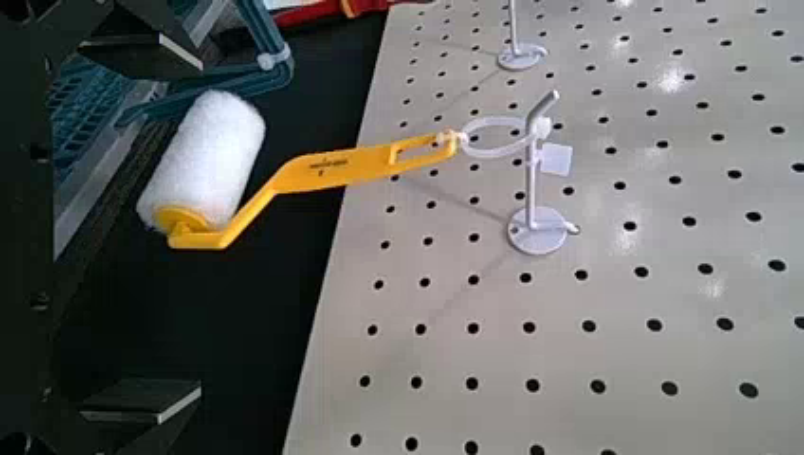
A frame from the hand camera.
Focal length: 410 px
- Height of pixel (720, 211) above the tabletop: 0.0 cm
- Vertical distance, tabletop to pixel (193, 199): 9.6 cm
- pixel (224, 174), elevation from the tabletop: 9.1 cm
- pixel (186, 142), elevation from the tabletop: 10.5 cm
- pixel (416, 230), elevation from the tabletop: 0.0 cm
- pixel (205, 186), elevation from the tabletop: 9.5 cm
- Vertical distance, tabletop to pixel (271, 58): 10.6 cm
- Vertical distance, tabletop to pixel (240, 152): 8.8 cm
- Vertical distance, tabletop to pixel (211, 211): 8.7 cm
